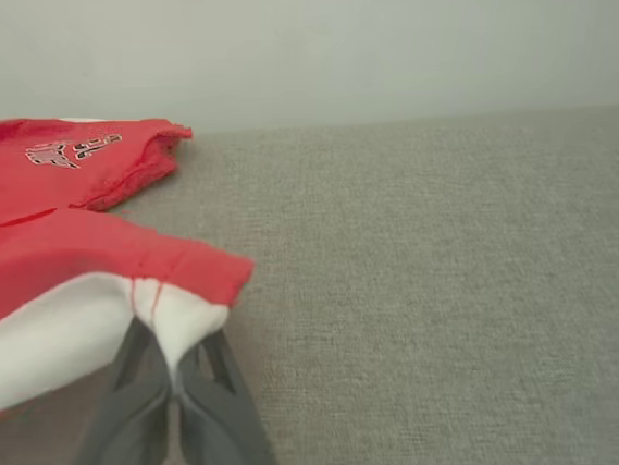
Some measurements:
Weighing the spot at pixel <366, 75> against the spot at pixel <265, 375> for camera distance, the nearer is the spot at pixel <265, 375>.
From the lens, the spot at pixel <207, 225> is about 264 mm away.
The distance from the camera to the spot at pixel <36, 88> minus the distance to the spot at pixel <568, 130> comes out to 133 mm.
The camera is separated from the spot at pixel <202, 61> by 469 mm.
